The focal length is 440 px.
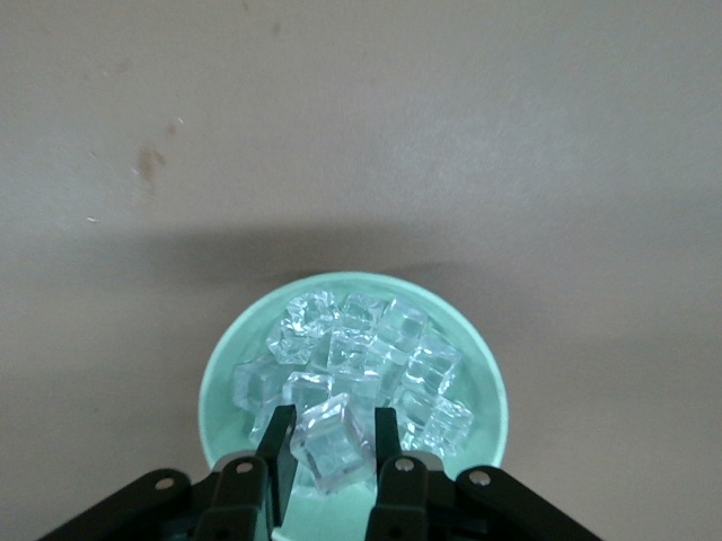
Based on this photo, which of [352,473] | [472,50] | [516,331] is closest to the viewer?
[352,473]

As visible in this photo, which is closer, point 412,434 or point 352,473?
point 352,473

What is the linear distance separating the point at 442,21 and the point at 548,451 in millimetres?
238

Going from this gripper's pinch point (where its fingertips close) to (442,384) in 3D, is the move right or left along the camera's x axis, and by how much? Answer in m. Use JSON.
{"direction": "right", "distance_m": 0.049}

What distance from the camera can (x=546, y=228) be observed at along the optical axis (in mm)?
228

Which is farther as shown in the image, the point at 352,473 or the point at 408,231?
the point at 408,231

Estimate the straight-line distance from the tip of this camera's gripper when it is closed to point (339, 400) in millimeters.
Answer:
14

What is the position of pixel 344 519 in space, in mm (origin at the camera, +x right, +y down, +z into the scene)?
(-10, 124, 218)

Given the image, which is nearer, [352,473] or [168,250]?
[352,473]

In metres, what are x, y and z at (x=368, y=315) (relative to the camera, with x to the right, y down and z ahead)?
(0.002, 0.020, 0.207)

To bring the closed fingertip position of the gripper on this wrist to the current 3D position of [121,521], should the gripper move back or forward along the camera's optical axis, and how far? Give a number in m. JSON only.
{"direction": "back", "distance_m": 0.069}

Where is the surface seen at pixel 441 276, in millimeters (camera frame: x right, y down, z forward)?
(42, 2, 233)

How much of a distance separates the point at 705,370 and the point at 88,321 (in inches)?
13.46

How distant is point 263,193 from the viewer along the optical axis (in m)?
0.23

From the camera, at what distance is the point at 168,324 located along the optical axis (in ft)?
0.79

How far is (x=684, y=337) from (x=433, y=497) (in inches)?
7.98

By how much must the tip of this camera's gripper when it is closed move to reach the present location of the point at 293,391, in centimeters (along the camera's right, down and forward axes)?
(-2.3, -0.3, 4.5)

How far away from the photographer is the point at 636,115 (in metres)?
0.22

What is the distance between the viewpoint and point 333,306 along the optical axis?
209 mm

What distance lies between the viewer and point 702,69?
0.701ft

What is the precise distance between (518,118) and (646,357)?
0.15m

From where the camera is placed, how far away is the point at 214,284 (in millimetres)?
237

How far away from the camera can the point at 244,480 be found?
111mm

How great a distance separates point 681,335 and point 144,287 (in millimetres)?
293

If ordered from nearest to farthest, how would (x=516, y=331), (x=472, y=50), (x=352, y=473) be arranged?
(x=352, y=473)
(x=472, y=50)
(x=516, y=331)

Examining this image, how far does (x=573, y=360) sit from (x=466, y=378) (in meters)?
0.07

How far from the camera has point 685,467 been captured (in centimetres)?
24.6
